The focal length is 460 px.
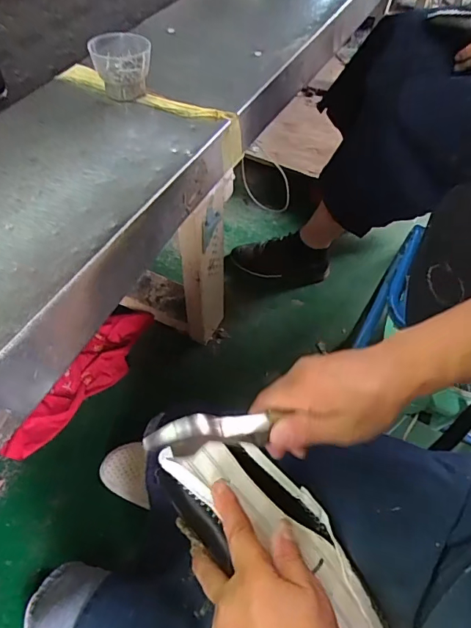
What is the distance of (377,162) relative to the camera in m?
0.969

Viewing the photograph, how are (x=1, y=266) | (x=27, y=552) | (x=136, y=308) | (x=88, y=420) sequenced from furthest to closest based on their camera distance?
(x=136, y=308) > (x=88, y=420) > (x=27, y=552) > (x=1, y=266)

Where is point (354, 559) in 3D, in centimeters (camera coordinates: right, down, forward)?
(9.9, 20.3, 38.1)

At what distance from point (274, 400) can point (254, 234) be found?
1.082 meters

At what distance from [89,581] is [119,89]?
0.485 m

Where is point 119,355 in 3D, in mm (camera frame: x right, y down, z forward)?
(-273, 97, 1079)

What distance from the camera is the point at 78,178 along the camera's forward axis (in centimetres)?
42.9

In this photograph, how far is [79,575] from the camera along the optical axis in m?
0.410

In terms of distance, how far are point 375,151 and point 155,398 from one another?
70.2 centimetres

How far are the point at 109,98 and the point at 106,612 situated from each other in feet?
1.627

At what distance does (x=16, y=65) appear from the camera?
0.629 meters

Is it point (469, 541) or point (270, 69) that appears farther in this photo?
point (270, 69)

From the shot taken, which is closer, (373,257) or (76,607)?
(76,607)

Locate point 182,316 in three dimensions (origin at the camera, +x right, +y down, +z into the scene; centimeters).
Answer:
(-12.8, 0.6, 110.3)

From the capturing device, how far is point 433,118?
0.859m

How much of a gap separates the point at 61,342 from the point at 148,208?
139mm

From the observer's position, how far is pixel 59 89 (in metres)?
0.528

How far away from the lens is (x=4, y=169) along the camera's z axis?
0.435 metres

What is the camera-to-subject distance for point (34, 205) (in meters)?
0.407

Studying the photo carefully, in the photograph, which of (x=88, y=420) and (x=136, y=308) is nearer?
(x=88, y=420)

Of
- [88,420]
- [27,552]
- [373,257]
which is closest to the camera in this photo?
[27,552]

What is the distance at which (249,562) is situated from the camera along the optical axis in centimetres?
33.0

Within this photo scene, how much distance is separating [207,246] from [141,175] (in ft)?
1.454
